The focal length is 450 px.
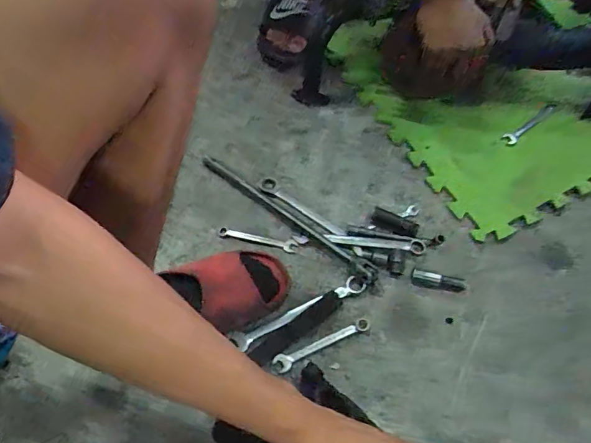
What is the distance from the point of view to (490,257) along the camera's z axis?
27.61 inches

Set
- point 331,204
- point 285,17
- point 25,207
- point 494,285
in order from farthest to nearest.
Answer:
point 285,17, point 331,204, point 494,285, point 25,207

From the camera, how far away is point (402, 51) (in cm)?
82.2

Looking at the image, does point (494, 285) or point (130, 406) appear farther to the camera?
point (494, 285)

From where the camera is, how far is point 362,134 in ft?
2.776

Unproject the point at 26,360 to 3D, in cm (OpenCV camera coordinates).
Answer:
(-37.8, 19.5, 63.8)

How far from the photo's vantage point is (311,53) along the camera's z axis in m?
0.903

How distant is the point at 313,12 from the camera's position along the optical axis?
861 millimetres

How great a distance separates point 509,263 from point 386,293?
0.200m

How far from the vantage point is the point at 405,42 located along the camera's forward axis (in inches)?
31.61

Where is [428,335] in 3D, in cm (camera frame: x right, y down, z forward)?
(18.9, 16.2, 64.9)

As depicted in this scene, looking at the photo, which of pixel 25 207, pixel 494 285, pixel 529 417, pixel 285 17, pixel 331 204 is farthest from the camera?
pixel 285 17

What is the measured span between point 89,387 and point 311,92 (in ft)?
2.041

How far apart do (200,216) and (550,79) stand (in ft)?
2.303

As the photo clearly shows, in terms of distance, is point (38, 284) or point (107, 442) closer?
point (38, 284)

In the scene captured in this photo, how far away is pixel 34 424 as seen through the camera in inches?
23.43

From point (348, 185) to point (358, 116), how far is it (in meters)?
0.164

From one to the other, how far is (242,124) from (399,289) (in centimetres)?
42.1

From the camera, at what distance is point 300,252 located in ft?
2.342

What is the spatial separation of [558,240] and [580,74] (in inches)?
14.75

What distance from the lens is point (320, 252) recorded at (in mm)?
712

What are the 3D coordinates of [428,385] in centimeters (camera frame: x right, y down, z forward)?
(18.0, 22.2, 61.5)

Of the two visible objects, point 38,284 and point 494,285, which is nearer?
point 38,284
